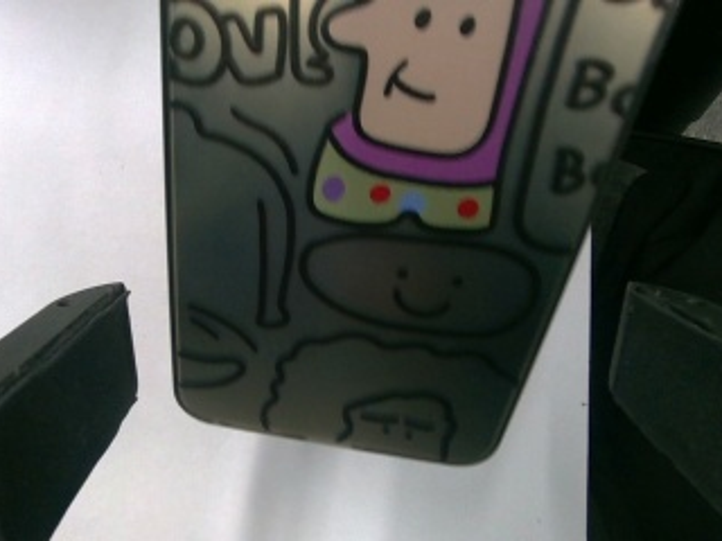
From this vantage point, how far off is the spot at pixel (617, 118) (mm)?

83

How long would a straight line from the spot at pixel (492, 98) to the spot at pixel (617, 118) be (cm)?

2.0

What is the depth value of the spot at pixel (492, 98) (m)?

0.082

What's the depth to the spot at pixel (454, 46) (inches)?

3.1

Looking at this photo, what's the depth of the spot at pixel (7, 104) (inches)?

8.2

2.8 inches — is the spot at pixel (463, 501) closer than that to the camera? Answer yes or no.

No

